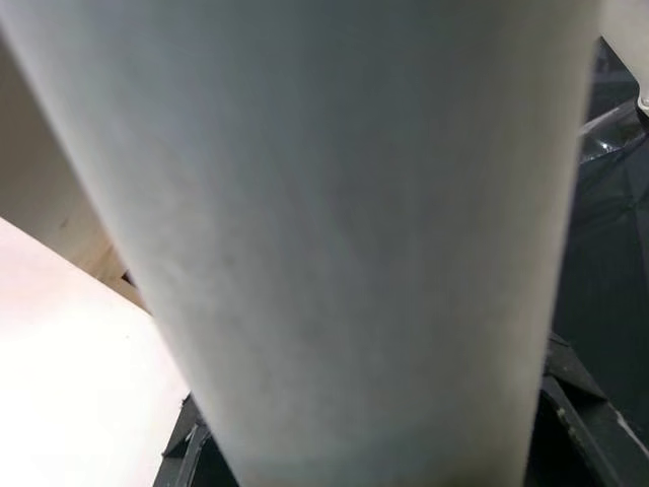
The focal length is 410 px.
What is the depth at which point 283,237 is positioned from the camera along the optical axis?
5.0cm

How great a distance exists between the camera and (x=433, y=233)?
51 mm

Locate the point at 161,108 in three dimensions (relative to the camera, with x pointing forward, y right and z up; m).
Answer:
(0.048, -0.019, 0.015)

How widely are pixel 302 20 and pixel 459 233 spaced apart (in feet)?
0.10

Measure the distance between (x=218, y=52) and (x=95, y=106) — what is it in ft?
0.06

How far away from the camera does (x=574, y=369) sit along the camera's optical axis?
0.228ft

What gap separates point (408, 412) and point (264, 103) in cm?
4.6

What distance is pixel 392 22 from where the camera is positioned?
0.05m

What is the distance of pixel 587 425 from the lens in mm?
61

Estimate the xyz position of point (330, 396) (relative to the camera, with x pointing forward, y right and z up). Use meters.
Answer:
(0.058, 0.001, -0.022)

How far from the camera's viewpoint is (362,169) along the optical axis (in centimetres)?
4.9

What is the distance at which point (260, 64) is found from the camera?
45 millimetres

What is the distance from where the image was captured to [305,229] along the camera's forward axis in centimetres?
4.9

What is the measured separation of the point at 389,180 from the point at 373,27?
1.7 centimetres

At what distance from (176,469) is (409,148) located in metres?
0.06

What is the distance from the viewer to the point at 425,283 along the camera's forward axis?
5.4 centimetres

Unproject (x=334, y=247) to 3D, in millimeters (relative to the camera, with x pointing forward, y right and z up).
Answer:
(50, 1, -1)
